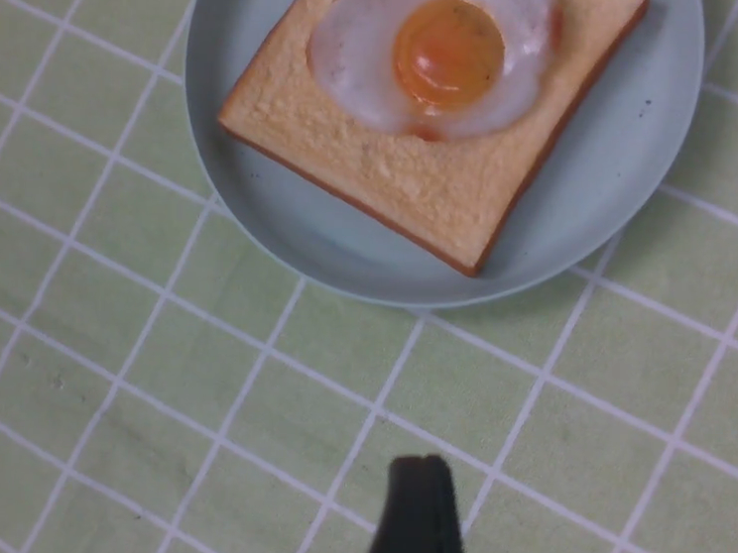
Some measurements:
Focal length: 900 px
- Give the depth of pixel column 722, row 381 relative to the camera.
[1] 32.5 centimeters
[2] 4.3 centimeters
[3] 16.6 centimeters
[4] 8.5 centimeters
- 1
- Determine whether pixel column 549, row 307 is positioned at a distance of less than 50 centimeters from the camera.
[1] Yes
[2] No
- 1
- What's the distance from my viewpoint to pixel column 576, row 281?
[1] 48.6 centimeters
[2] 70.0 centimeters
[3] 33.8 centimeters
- 3
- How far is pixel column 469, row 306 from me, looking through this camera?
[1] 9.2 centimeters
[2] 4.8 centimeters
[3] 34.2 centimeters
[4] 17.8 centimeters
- 3
